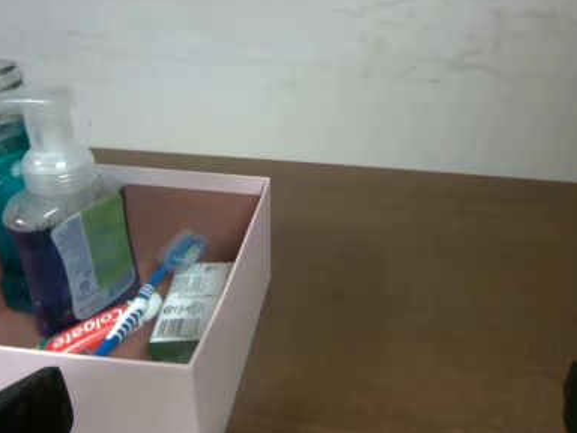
Tell me how far into the scene the point at (239,0) sits, measured from the camera. (in centimeters) Digits only. Answer: 55.2
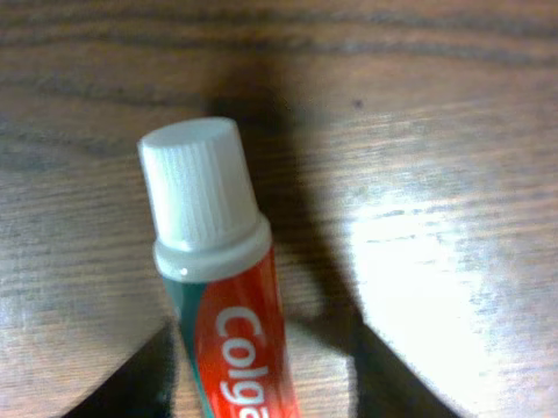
Tell me how far into the scene the point at (449,168) sits, measured from the camera. (in centimeters) Digits only. Answer: 8.2
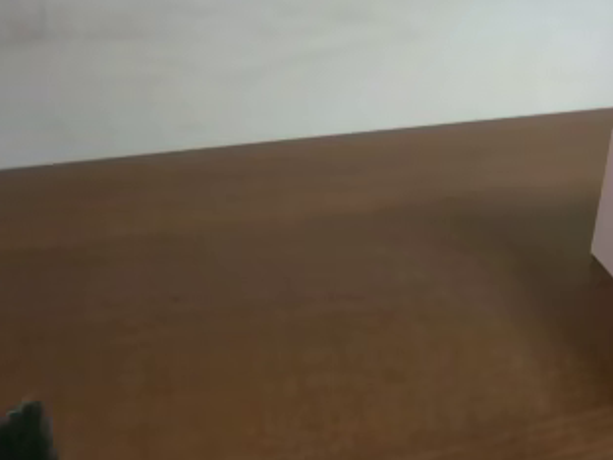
Tell me how far into the scene the point at (388,81) sits, measured from the camera. (in centimeters) Digits only. Answer: 61.0
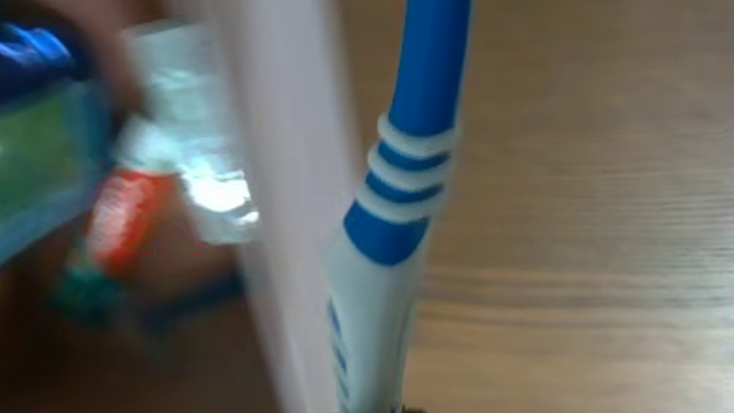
Tell me how far into the scene the point at (565,94) sits, measured from the camera. (in centimeters) Digits only. Answer: 21.3
